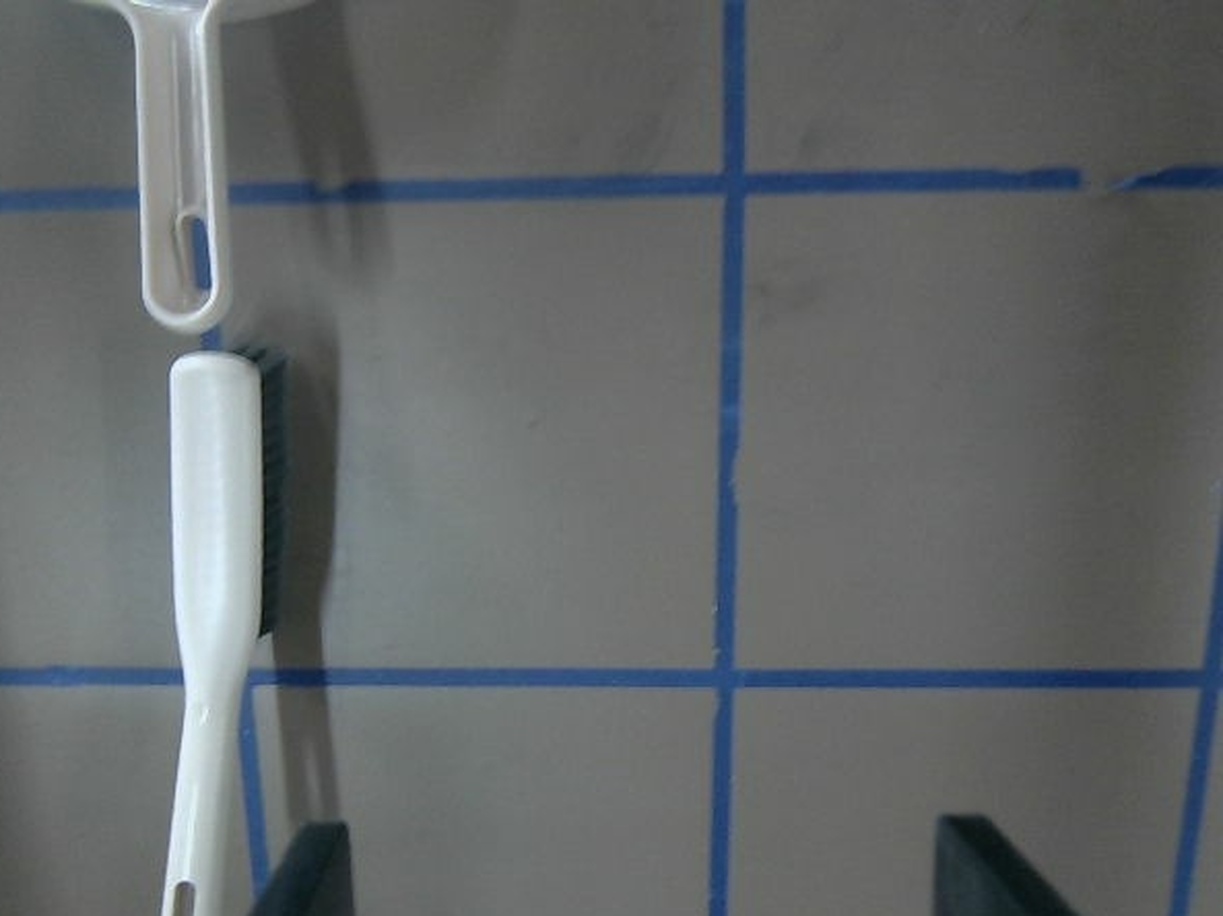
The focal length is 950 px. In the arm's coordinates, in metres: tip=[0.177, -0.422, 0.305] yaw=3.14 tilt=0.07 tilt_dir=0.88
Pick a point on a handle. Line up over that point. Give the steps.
Handle: pixel (176, 36)
Spot straight below the gripper: (621, 522)
Gap right in the image ≈ -0.169 m
Gap up in the image ≈ 0.205 m
Image right, in the arm's axes = (cos(yaw), sin(yaw)) = (cos(3.14), sin(3.14)) = (-1.000, 0.002)
Image up, in the arm's axes = (-sin(yaw), cos(yaw)) = (-0.002, -1.000)
Move = gap right * image right + gap up * image up = -0.169 * (-1.000, 0.002) + 0.205 * (-0.002, -1.000) = (0.169, -0.205) m
Target = tip + move = (0.177, -0.422) + (0.169, -0.205) = (0.346, -0.627) m
Distance to move = sqrt(0.169^2 + (-0.205)^2) = 0.266 m
Lined up already (within 0.02 m)? 0.266 >= 0.02, so no
